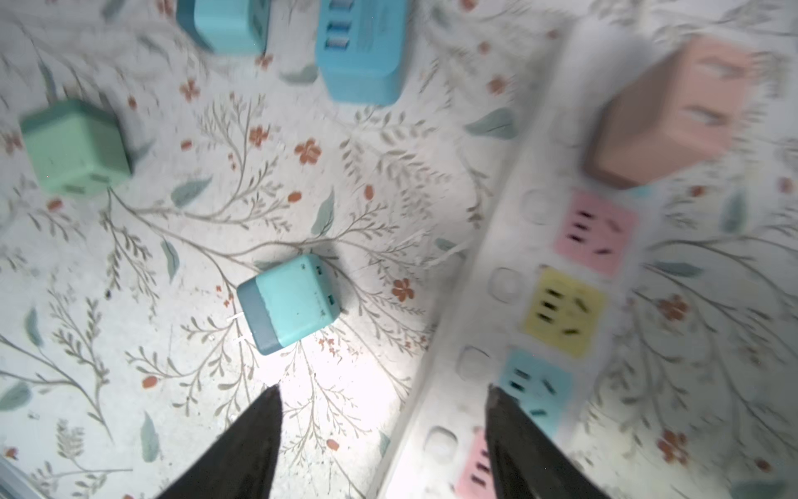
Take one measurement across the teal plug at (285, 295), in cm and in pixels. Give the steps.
Physical size ≈ 4.0 cm
Edges: (273, 268), (305, 337)
Apparent size = √((305 − 273)² + (337 − 268)²) = 76 px
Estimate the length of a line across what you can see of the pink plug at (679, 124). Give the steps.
Physical size ≈ 4.1 cm
Edges: (643, 74), (705, 160)
Apparent size = √((705 − 643)² + (160 − 74)²) = 106 px
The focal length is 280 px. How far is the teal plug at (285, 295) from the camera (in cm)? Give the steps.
Depth = focal length × physical size ÷ apparent size = 280 × 4.0 ÷ 76 = 14.7 cm
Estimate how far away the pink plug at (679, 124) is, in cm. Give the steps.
Depth = focal length × physical size ÷ apparent size = 280 × 4.1 ÷ 106 = 10.8 cm
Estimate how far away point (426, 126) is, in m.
0.182
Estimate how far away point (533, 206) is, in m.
0.146
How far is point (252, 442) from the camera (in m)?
0.071
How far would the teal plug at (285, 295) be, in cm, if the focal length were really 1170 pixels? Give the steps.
Depth = focal length × physical size ÷ apparent size = 1170 × 4.0 ÷ 76 = 61.6 cm
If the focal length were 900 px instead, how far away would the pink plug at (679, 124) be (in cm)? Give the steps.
Depth = focal length × physical size ÷ apparent size = 900 × 4.1 ÷ 106 = 34.8 cm
